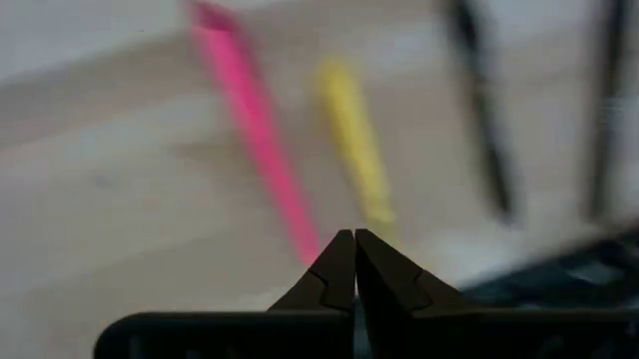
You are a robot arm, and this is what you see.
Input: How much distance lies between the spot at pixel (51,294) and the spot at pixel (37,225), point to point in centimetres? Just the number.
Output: 4.4
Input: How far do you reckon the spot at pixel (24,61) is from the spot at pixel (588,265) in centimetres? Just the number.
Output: 33.7
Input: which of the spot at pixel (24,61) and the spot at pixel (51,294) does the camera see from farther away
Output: spot at pixel (51,294)
